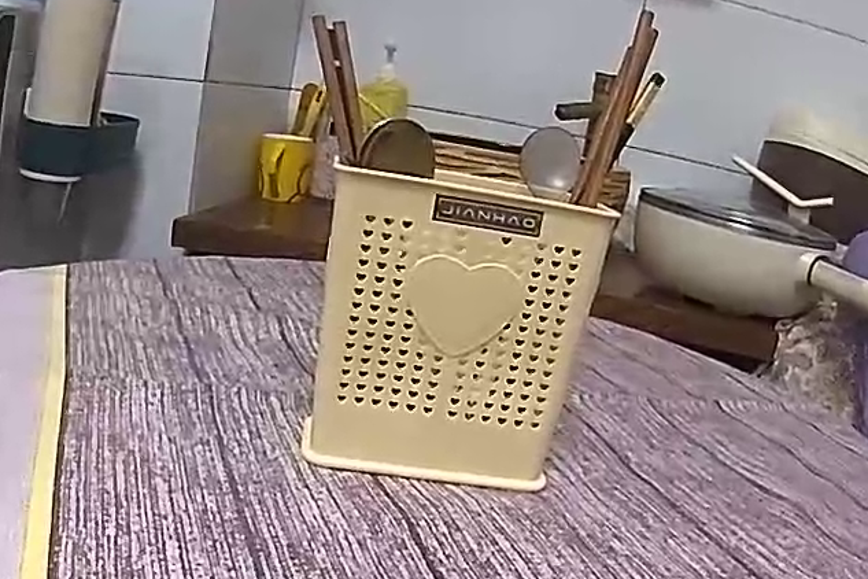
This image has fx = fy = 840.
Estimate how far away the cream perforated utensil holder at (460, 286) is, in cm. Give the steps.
Actual span ≈ 12.9 cm
Edge pixels: (322, 312), (577, 346)
Span in pixels = sqrt((577 - 322)^2 + (346 - 312)^2) = 257 px
Depth = focal length * actual span / span in pixels = 840 * 12.9 / 257 = 42.2 cm
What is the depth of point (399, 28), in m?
1.369
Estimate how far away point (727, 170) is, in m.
1.338
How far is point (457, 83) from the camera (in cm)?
137.9
